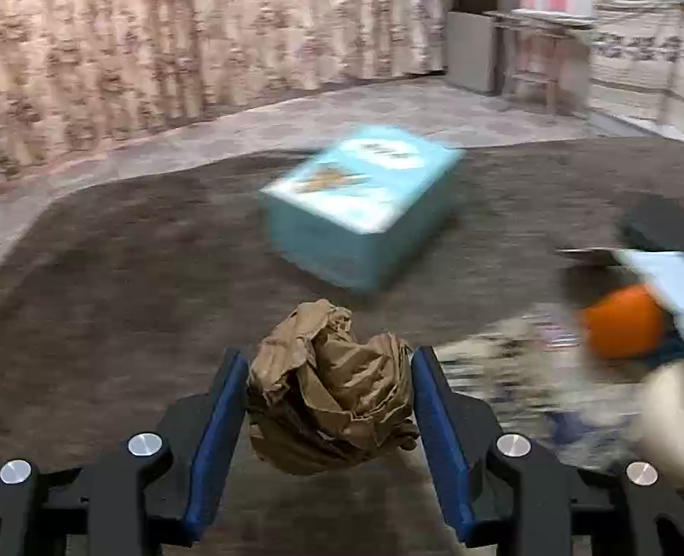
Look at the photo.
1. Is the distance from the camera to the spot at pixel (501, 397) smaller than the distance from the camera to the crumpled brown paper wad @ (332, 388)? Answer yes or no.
no
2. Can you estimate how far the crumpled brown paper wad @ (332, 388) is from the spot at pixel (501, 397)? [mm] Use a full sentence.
distance from the spot at pixel (501, 397) to the crumpled brown paper wad @ (332, 388) is roughly 93 millimetres
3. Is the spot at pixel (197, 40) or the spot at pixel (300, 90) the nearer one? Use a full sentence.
The spot at pixel (197, 40) and the spot at pixel (300, 90) differ in depth, and the closer of them is the spot at pixel (197, 40).
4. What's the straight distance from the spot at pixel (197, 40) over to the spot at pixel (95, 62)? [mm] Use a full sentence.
The actual distance between the spot at pixel (197, 40) and the spot at pixel (95, 62) is close to 524 millimetres.
